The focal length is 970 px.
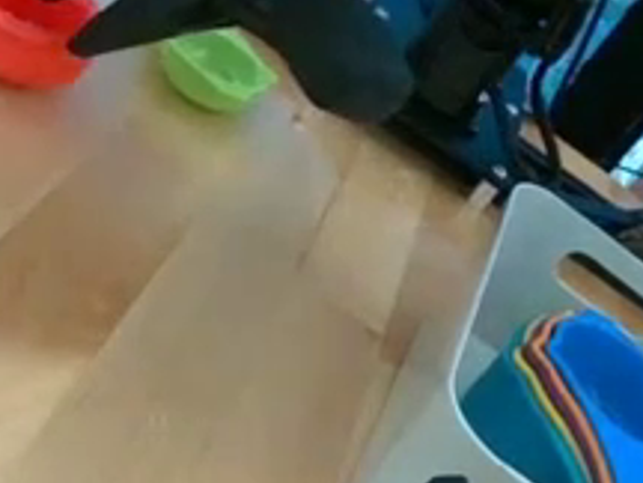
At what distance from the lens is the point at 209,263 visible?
0.398 metres

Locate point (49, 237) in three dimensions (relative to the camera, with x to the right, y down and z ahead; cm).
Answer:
(-9.4, 0.0, 35.9)

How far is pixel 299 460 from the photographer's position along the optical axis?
0.342 m

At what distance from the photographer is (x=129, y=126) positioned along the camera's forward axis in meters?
0.436

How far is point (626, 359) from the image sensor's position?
0.372 m

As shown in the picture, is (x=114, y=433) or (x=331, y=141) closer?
(x=114, y=433)

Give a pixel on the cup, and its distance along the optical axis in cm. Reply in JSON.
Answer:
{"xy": [13, 19], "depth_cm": 39.3}

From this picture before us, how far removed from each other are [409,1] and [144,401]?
1.262 feet

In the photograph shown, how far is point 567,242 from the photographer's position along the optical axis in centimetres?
42.3

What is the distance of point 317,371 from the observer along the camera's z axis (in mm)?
384

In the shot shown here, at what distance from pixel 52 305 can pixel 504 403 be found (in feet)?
0.540

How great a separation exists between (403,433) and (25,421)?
0.369 feet

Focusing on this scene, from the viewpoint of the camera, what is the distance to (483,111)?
0.605m

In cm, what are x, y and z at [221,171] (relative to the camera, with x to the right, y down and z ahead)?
(-4.3, -3.0, 45.0)

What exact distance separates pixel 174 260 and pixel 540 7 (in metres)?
0.260

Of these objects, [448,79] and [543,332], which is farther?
[448,79]

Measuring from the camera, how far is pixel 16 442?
289 mm

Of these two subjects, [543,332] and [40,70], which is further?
[40,70]
